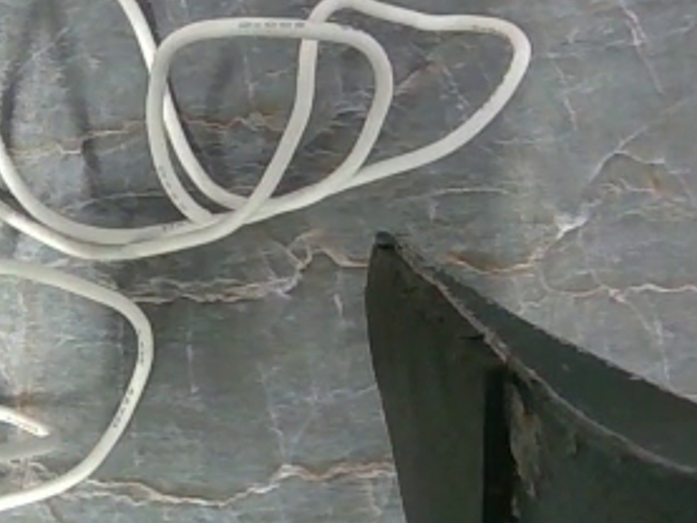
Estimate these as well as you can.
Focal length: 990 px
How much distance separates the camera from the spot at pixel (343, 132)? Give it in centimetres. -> 18.1 centimetres
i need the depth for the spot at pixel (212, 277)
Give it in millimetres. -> 184 millimetres
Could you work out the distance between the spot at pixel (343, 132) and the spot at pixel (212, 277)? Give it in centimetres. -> 3.6 centimetres
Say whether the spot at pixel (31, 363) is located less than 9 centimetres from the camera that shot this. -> No
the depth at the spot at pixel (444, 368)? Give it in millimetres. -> 116 millimetres
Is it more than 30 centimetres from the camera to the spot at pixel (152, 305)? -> No
